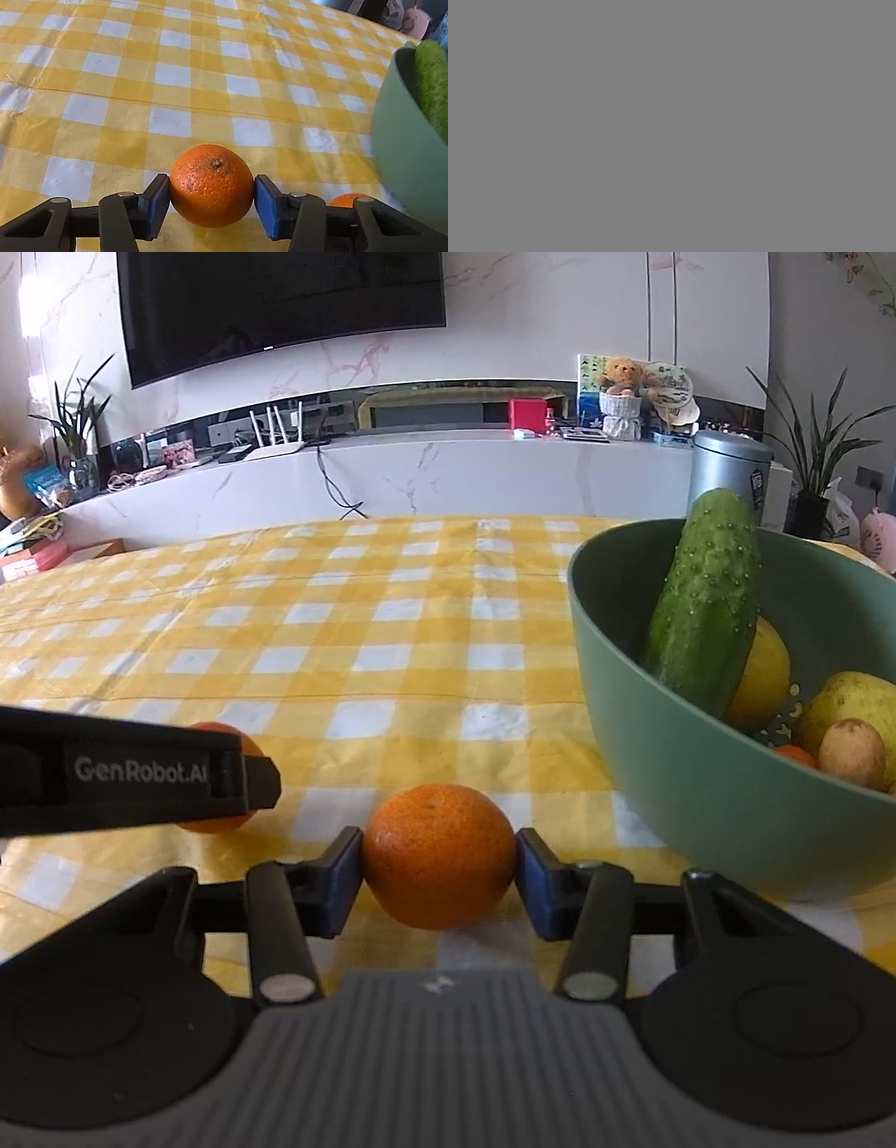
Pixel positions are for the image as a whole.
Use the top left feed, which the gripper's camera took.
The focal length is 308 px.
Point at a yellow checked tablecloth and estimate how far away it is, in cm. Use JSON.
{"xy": [90, 64], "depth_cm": 24.5}
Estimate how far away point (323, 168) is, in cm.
22.9
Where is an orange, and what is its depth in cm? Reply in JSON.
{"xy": [211, 184], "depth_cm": 13.3}
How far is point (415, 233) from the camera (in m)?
0.07
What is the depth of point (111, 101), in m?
0.22
